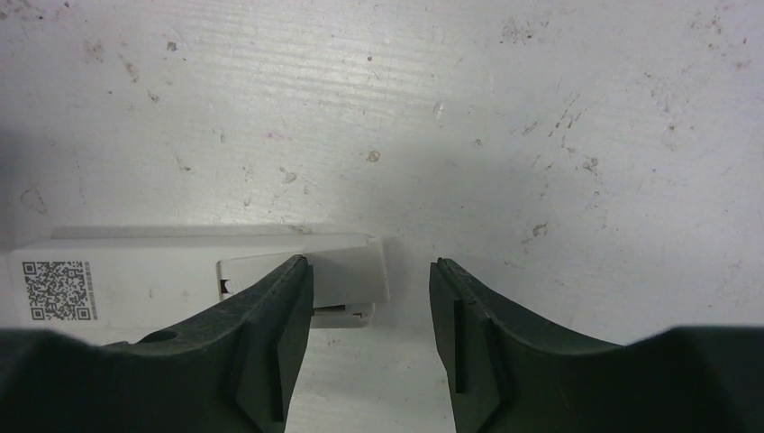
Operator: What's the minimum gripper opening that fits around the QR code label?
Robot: 2.7 cm
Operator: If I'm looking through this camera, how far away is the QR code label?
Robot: 15.7 cm
